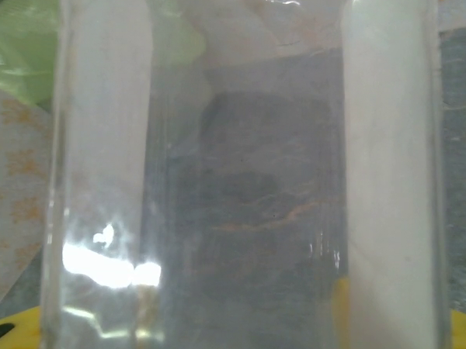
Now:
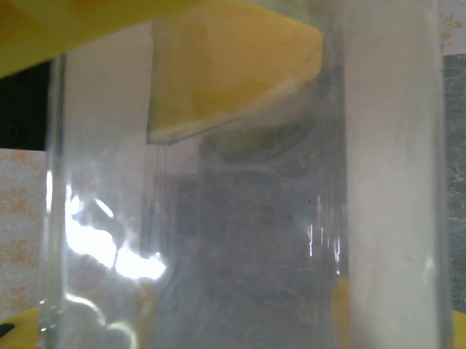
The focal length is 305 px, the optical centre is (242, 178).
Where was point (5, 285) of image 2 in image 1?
out of view
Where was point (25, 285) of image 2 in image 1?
out of view
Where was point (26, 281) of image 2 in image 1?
out of view
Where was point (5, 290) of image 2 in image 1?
out of view
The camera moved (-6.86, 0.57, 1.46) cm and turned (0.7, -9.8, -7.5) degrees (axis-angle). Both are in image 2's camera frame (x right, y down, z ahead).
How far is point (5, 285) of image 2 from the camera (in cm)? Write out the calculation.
Same point in image 1: out of view, so can't triangulate
Depth by eye ≈ 53.9 cm
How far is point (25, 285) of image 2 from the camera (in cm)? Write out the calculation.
Same point in image 1: out of view, so can't triangulate
Depth by eye ≈ 55.9 cm
